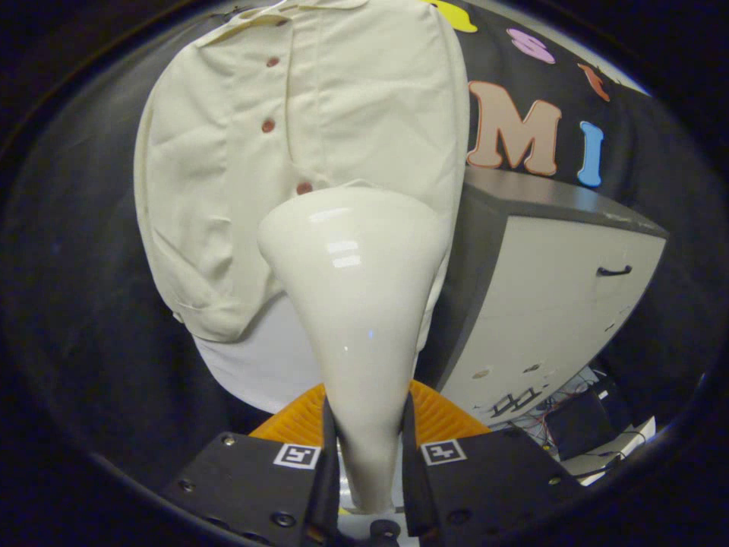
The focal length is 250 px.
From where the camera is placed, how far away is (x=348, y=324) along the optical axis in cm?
10.8

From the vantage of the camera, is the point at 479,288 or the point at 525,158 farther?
the point at 525,158

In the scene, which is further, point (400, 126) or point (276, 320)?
point (276, 320)

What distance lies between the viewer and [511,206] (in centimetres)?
18.5

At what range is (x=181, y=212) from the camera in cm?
21.5

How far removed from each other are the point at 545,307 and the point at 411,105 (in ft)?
1.029

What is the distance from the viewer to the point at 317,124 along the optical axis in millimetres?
184

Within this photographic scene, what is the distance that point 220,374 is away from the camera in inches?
13.35

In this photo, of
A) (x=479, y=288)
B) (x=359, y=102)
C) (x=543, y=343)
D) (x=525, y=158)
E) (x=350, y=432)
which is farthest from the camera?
(x=525, y=158)

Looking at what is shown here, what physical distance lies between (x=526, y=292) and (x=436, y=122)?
0.746ft

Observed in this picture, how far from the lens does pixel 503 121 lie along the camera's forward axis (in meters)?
0.446

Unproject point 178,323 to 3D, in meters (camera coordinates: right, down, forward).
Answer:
(-0.416, 0.120, 0.429)

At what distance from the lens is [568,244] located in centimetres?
20.6

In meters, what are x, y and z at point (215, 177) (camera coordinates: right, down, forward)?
(-0.154, -0.115, 0.205)

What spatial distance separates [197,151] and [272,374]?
0.353 metres

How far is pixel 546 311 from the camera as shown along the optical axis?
0.270 metres

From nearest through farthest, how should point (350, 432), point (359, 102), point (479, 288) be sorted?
point (350, 432) < point (359, 102) < point (479, 288)

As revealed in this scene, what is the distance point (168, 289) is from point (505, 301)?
0.447 m

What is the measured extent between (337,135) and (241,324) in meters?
0.267

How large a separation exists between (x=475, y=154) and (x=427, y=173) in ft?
1.478

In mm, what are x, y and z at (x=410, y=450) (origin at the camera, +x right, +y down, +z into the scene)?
(16, 74, 68)

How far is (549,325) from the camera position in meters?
0.294
